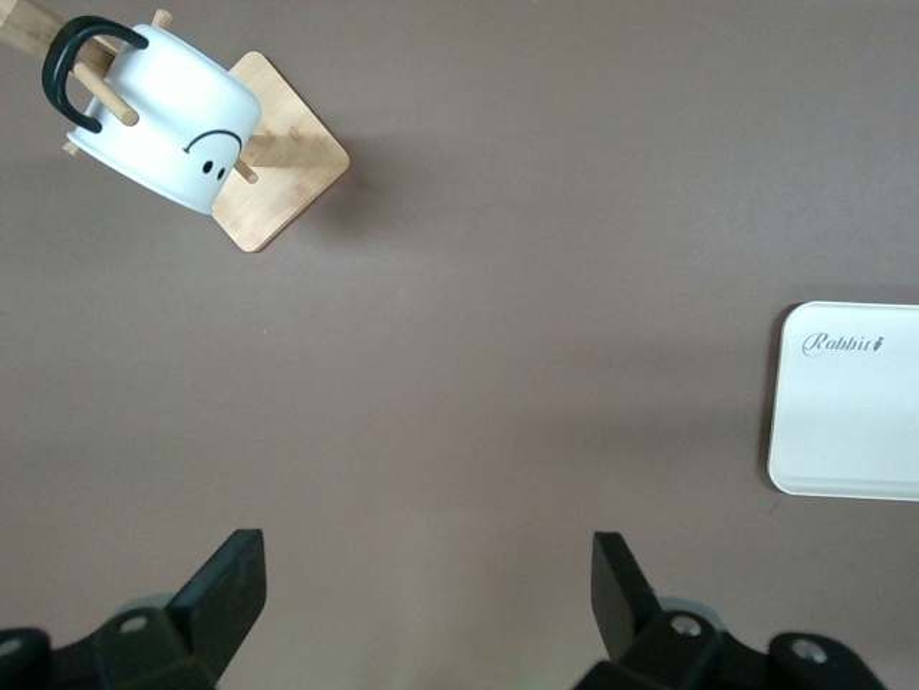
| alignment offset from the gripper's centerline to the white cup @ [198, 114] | Left: 15cm and up: 19cm |
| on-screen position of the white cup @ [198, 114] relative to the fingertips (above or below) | Above |
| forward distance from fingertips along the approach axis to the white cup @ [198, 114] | 19cm |
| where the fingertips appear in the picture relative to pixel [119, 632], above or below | Above |
